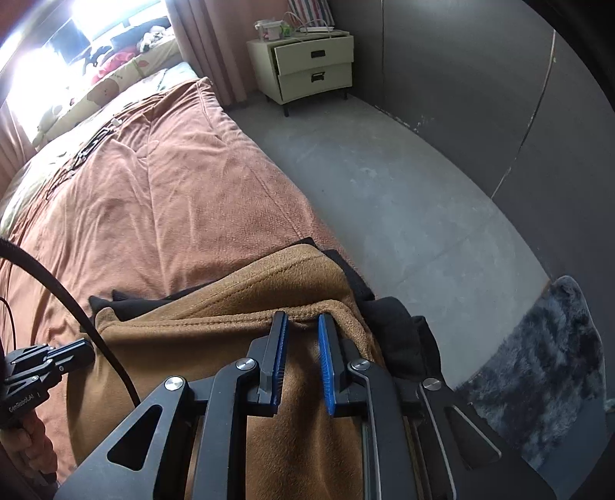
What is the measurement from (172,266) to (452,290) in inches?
26.41

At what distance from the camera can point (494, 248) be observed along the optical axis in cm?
65.0

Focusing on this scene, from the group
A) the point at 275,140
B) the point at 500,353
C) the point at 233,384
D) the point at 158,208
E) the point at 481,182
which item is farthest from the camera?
the point at 275,140

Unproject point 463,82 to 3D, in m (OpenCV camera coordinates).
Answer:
(0.539, -0.626, 0.550)

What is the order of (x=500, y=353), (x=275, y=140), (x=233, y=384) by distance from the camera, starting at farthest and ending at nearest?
1. (x=275, y=140)
2. (x=500, y=353)
3. (x=233, y=384)

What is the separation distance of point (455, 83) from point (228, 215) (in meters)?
0.915

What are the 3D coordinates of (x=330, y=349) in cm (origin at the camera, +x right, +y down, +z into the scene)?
(0.9, 3.4, 9.3)

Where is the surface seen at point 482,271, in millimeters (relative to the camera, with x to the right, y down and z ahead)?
(533, 28, 620)

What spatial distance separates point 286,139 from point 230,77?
589 millimetres

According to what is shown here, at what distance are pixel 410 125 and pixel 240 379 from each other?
1188mm

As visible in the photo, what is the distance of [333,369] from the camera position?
82 mm

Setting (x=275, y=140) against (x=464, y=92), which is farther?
(x=275, y=140)

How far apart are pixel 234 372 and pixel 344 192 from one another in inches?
31.25

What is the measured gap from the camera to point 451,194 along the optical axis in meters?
0.766

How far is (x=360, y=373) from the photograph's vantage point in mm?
78

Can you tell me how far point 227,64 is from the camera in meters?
0.949

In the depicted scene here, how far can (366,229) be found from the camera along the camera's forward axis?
2.396 ft

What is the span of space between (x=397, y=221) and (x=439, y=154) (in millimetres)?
456

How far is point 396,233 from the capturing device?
2.334 ft

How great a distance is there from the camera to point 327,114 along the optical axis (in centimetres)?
106.8

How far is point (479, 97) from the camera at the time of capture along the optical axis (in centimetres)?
53.5

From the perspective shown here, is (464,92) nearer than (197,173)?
No
